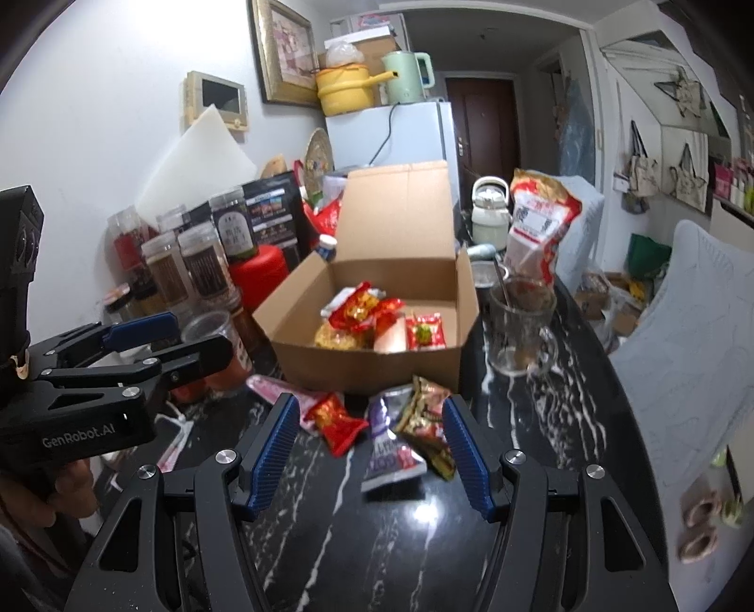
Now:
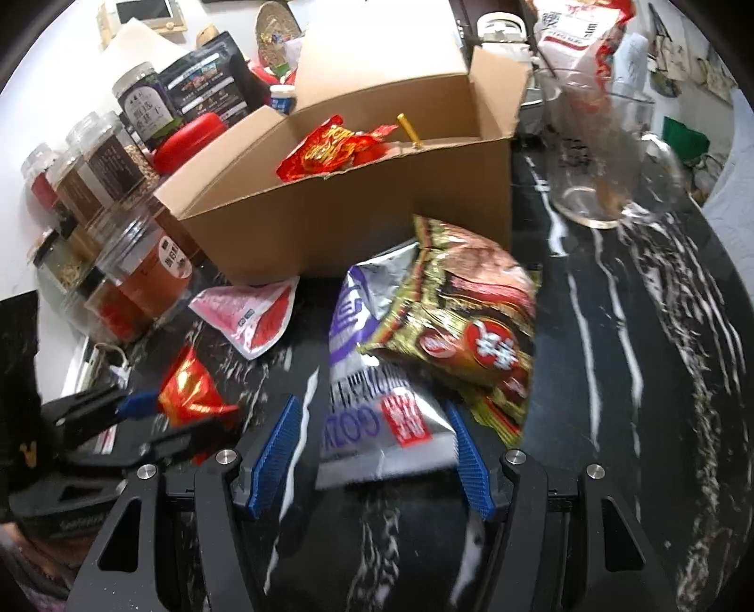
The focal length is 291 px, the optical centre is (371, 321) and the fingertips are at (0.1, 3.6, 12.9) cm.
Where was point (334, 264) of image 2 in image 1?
[365, 388]
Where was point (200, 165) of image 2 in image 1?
[278, 301]
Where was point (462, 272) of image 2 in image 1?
[432, 404]
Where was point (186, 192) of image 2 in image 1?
[272, 322]
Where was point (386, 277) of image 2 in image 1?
[397, 402]
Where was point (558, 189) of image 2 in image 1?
[494, 350]
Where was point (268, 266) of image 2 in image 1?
[323, 381]
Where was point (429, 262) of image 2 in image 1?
[418, 399]
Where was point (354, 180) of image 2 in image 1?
[382, 354]
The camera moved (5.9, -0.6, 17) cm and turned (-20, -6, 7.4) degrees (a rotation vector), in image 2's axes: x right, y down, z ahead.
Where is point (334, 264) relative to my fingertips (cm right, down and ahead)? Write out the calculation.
Same point in image 1: (365, 388)
Lens distortion: small
Without the rotation = (365, 388) rotated by (20, 6, -7.4) degrees = (398, 284)
Shift in x = 398 - 334 = 64 px
Pixels from centre = 398 - 371 = 27 px
Depth = (focal length * move right - pixels from centre * move ahead) / shift = (291 * 5.9 - 27 * 17) / 64 = (1716.9 - 459) / 64 = 1257.9 / 64 = 19.7 cm
Right of the camera = (x - centre x) * depth / focal length = (334 - 371) * 19.7 / 291 = -2.5 cm
Down from the camera = (y - centre y) * depth / focal length = (264 - 321) * 19.7 / 291 = -3.9 cm
Offset = (right, down, depth) - fingertips = (-2.5, -3.9, 19.7) - (0.1, 3.6, 12.9) = (-2.6, -7.5, 6.8) cm
If I closed now, would that point be between the fingertips? no
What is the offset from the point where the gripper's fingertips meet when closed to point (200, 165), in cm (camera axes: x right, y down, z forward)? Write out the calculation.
Same point in image 1: (278, 301)
Lens distortion: too large to triangulate
Estimated depth ~ 20.9 cm
Right of the camera ~ -16.0 cm
Down from the camera ~ -14.7 cm
Offset = (right, down, depth) - fingertips = (-16.0, -14.7, 20.9) - (0.1, 3.6, 12.9) = (-16.1, -18.3, 8.0) cm
If I closed now, would that point be between the fingertips? no
